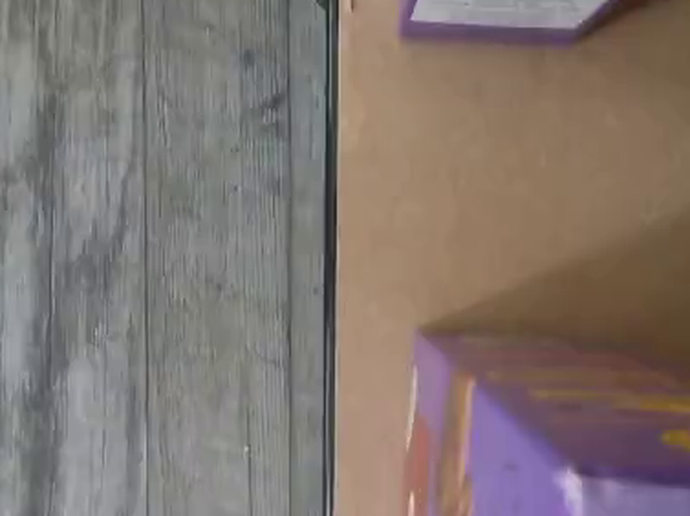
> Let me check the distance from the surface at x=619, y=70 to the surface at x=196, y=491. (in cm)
19.0
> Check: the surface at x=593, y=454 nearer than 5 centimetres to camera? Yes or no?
No.
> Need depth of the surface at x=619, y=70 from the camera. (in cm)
29.6
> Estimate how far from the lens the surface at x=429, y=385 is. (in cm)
23.5
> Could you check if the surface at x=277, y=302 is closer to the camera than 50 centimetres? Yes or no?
Yes.
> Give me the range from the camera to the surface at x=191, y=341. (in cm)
36.6
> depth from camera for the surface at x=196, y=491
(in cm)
36.5
